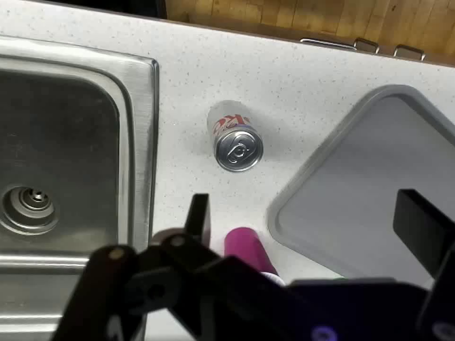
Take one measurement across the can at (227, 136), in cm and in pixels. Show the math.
Real size: about 4.9 cm
Opposite edges: (212, 142), (254, 128)
Size in the image = sqrt((254 - 212)^2 + (142 - 128)^2) = 44 px
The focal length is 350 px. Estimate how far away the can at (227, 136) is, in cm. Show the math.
Depth = focal length * real size / size in the image = 350 * 4.9 / 44 = 39.0 cm
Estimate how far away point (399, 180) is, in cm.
56.4
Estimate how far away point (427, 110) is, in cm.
50.4
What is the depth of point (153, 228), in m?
0.55
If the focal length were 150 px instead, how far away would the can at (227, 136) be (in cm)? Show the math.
Depth = focal length * real size / size in the image = 150 * 4.9 / 44 = 16.7 cm
